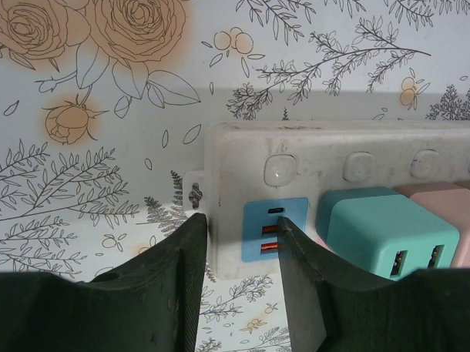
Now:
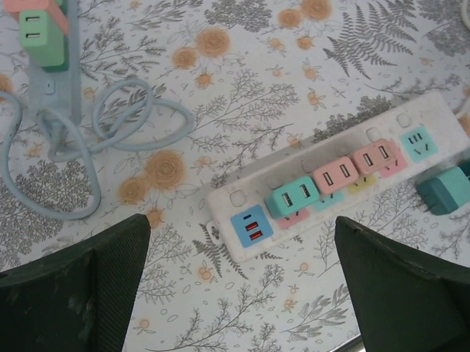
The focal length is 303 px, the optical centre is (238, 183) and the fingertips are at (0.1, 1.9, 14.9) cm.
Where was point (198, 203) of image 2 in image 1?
[186, 131]
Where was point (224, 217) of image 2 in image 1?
[235, 196]
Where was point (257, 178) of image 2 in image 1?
[337, 148]
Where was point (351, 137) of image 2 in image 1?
out of view
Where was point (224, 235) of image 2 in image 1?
[218, 228]
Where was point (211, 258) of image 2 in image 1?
[168, 237]
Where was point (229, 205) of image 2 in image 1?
[256, 176]
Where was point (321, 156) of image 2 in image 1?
[449, 159]
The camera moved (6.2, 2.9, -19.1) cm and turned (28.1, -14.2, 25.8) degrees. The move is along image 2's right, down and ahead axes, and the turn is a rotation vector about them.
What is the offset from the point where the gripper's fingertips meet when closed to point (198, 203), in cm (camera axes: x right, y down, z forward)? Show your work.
Match in image 1: (186, 131)
Lens distortion: small
With the camera's turn undone = (186, 131) rotated by (-28.1, 14.2, -25.8) degrees = (277, 291)
Shift in y = 291 - 203 = 88 px
Pixels from centre = 291 - 183 = 108 px
Depth = (focal length * move down - pixels from centre * move ahead) / shift = (303 * 2.9 - 108 * (-19.1)) / 88 = (878.7 - (-2062.8)) / 88 = 2941.5 / 88 = 33.4 cm
Right of the camera = (x - centre x) * depth / focal length = (198 - 238) * 33.4 / 303 = -4.4 cm
Down from the camera = (y - centre y) * depth / focal length = (203 - 183) * 33.4 / 303 = 2.2 cm
From the fingertips = (right, down, depth) - fingertips = (-4.4, 2.2, 33.4) - (0.1, 1.9, 14.9) = (-4.5, 0.3, 18.5) cm
Is that point where the fingertips would close? no
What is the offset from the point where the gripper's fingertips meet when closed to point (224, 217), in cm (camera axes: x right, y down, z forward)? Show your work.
Match in image 1: (235, 196)
Lens distortion: small
With the camera's turn undone = (235, 196) rotated by (-28.1, 14.2, -25.8) degrees = (361, 341)
Shift in x = 361 - 224 = 137 px
Pixels from centre = 361 - 238 = 123 px
Depth = (focal length * move right - pixels from centre * move ahead) / shift = (303 * 6.2 - 123 * (-19.1)) / 137 = (1878.6 - (-2349.3)) / 137 = 4227.9 / 137 = 30.9 cm
Right of the camera = (x - centre x) * depth / focal length = (224 - 238) * 30.9 / 303 = -1.4 cm
Down from the camera = (y - centre y) * depth / focal length = (217 - 183) * 30.9 / 303 = 3.5 cm
From the fingertips = (right, down, depth) - fingertips = (-1.4, 3.5, 30.9) - (0.1, 1.9, 14.9) = (-1.5, 1.6, 16.0) cm
Is that point where the fingertips would close? no
